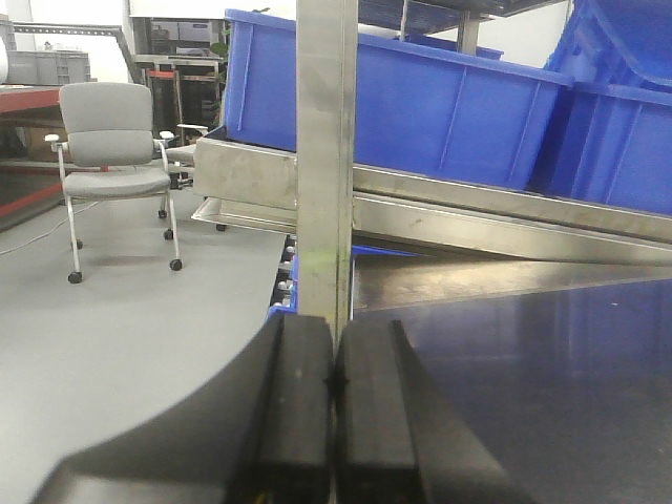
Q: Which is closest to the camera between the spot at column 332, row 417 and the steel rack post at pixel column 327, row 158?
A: the spot at column 332, row 417
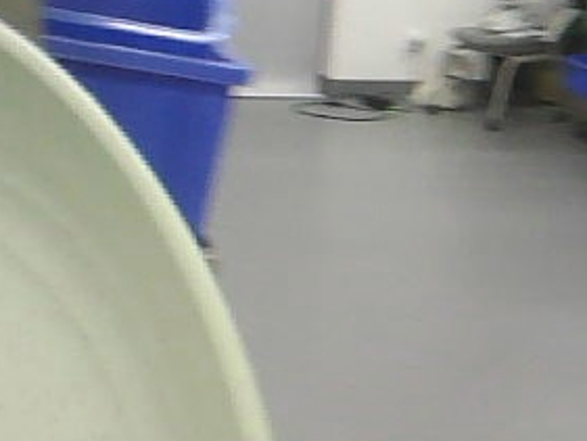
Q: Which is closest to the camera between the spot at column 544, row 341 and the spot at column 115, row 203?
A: the spot at column 115, row 203
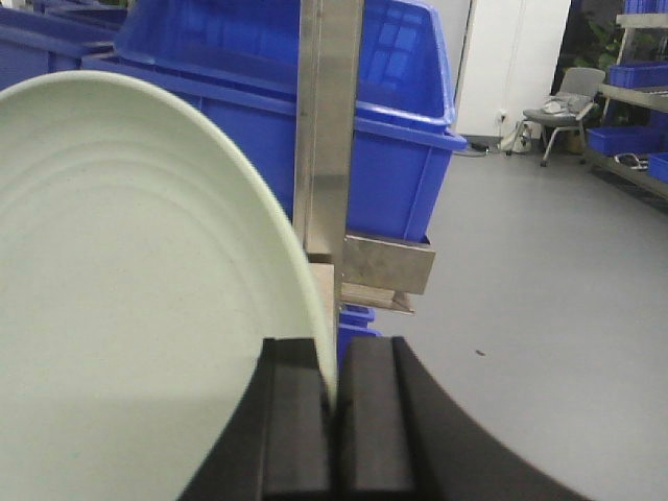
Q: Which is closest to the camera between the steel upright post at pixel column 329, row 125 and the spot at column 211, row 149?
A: the spot at column 211, row 149
